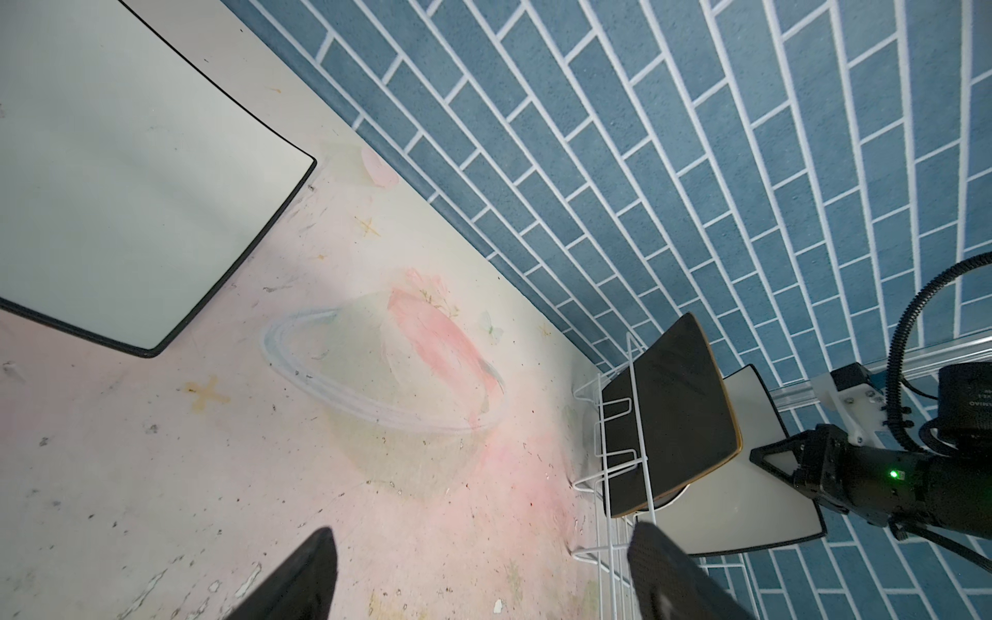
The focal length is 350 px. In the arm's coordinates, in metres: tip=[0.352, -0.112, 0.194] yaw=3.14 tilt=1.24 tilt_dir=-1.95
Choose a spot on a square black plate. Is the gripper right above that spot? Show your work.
Square black plate: at (665, 408)
Spot straight below the gripper: (237, 576)
Error right in the image ~ 0.366 m
Error up in the image ~ 0.163 m
Image right, in the arm's axes = (cos(yaw), sin(yaw)) = (cos(3.14), sin(3.14)) = (-1.000, 0.002)
Image up, in the arm's axes = (-sin(yaw), cos(yaw)) = (-0.002, -1.000)
Move = error right * image right + error up * image up = 0.366 * (-1.000, 0.002) + 0.163 * (-0.002, -1.000) = (-0.366, -0.162) m
New position = tip + move = (0.352, -0.112) + (-0.366, -0.162) = (-0.014, -0.274) m
Length of the move = sqrt((-0.366)**2 + (-0.162)**2) = 0.400 m
Lined up (within 0.02 m)? 0.400 >= 0.02, so no
